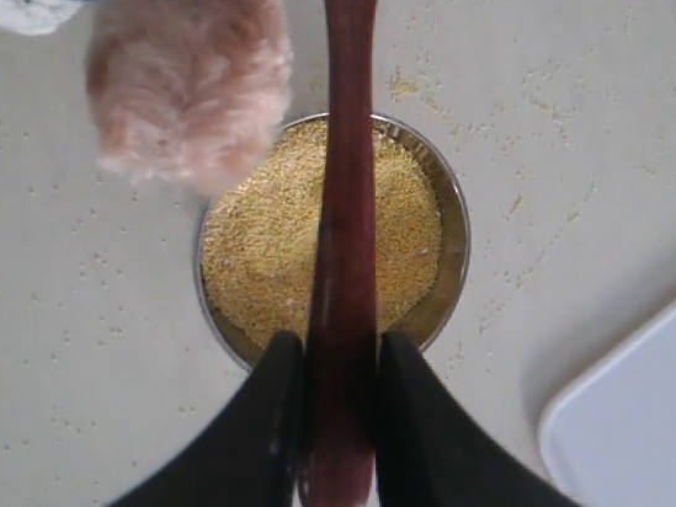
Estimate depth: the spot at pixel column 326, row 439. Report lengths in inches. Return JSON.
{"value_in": 4.1}
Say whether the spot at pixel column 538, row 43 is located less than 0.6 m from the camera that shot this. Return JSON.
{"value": true}
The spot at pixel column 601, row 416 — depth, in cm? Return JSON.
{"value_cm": 44.6}
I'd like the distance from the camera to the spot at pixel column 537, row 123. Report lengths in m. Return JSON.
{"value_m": 0.387}
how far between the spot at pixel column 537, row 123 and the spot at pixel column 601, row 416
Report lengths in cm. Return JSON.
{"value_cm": 21.7}
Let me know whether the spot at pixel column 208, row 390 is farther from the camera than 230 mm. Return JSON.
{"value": true}
